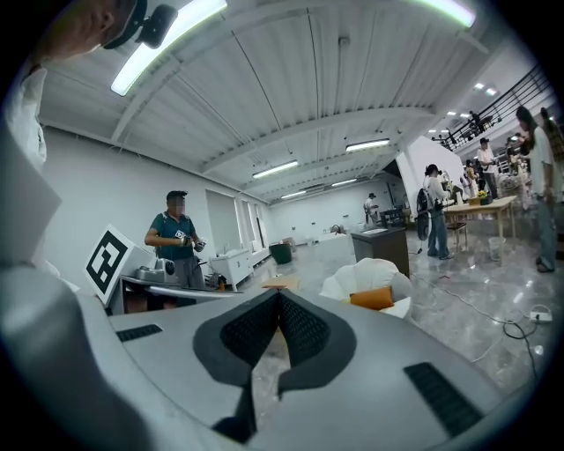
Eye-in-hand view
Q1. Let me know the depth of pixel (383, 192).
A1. 15.1 feet

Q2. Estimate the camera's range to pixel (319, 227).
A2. 17.4 feet

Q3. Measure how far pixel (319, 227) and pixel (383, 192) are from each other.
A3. 10.2 feet

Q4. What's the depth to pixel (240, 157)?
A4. 8.2 feet

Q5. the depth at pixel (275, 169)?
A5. 10.4 feet

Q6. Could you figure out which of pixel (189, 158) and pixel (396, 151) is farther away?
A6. Pixel (396, 151)

